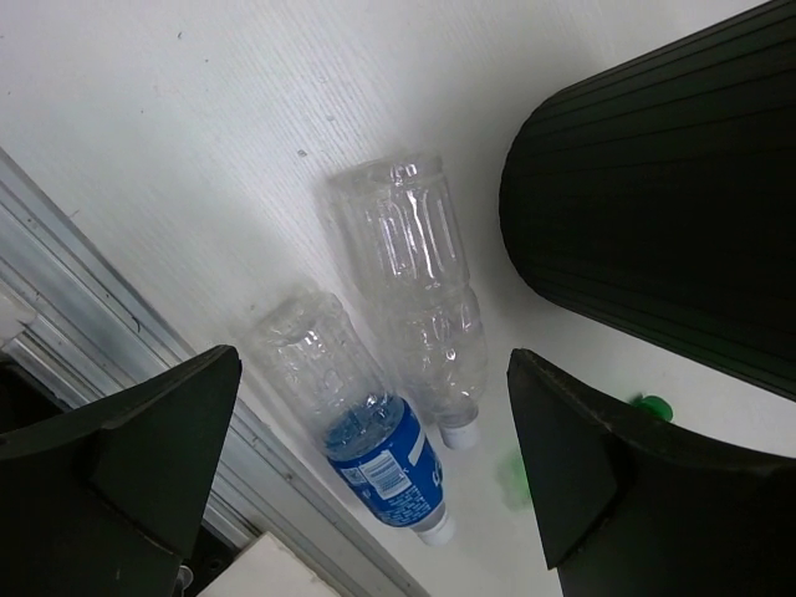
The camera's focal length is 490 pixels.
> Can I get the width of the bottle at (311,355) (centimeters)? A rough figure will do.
Around 6 centimeters across.
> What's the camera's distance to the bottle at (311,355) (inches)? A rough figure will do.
13 inches, roughly.
